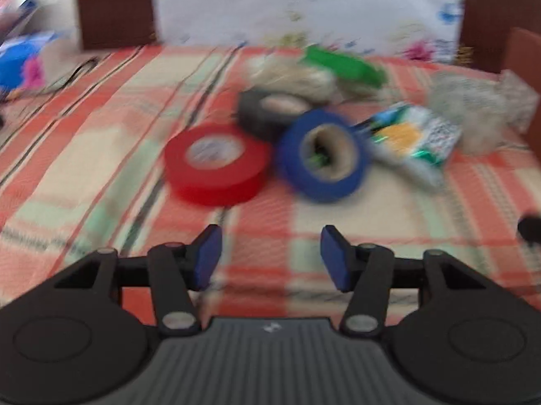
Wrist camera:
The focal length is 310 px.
### Between the blue tape roll at x=329, y=184 and the red tape roll at x=214, y=165, which would min() with key set to pixel x return, the blue tape roll at x=329, y=184 or the red tape roll at x=214, y=165?
A: the blue tape roll
B: the red tape roll
B

### After the red tape roll at x=214, y=165 and the blue tape roll at x=329, y=184 trade places, the red tape roll at x=214, y=165 ends up on which side of where it started in the image, left or right?
A: left
B: right
B

